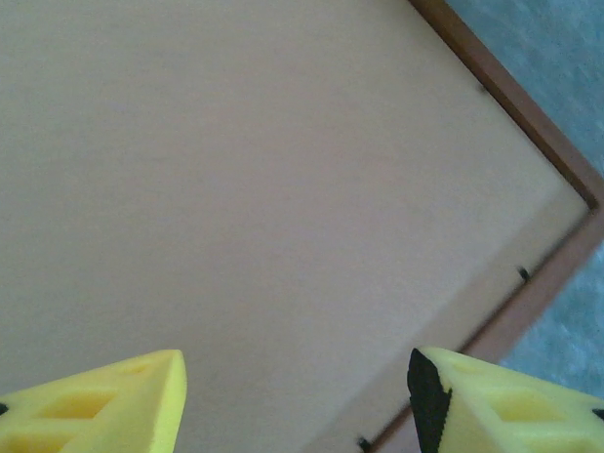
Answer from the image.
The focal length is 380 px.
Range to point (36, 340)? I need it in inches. 6.5 inches.
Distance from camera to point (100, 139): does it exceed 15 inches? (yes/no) No.
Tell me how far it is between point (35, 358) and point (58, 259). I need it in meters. 0.044 meters.
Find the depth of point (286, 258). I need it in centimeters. 19.8 centimeters.
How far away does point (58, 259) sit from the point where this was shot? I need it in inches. 6.9 inches.
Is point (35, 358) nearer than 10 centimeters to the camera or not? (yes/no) No.
